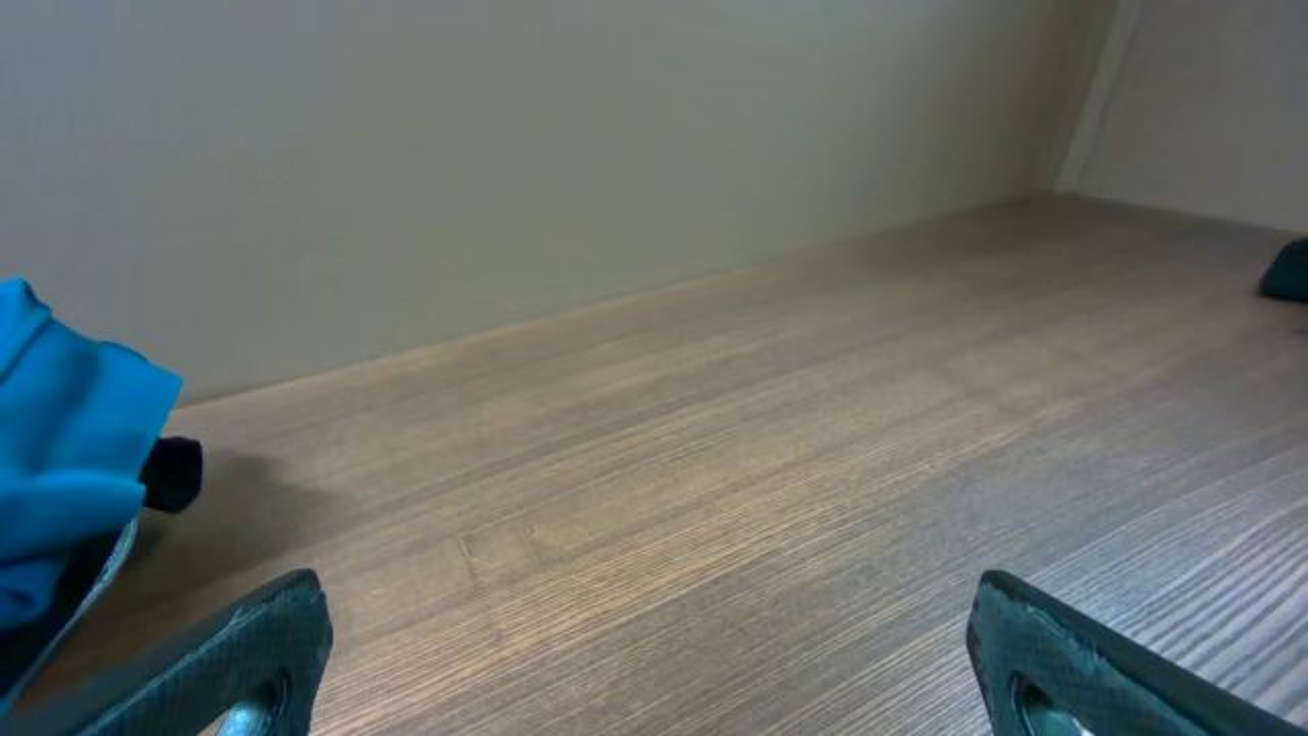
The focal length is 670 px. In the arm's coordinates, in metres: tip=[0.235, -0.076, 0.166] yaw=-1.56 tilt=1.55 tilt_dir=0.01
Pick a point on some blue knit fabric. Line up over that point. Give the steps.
Blue knit fabric: pixel (88, 397)
Where the gripper would land: below the image
Gap right in the image ≈ -0.271 m
Gap up in the image ≈ 0.201 m
Image right, in the arm's axes = (cos(yaw), sin(yaw)) = (cos(-1.56), sin(-1.56)) = (0.011, -1.000)
Image up, in the arm's axes = (-sin(yaw), cos(yaw)) = (1.000, 0.011)
Move = gap right × image right + gap up × image up = -0.271 × (0.011, -1.000) + 0.201 × (1.000, 0.011) = (0.198, 0.273) m
Target = tip + move = (0.235, -0.076) + (0.198, 0.273) = (0.433, 0.197) m
Distance to move = √(0.198² + 0.273²) = 0.337 m
Lined up before moving (within 0.02 m)? 0.337 ≥ 0.02, so no
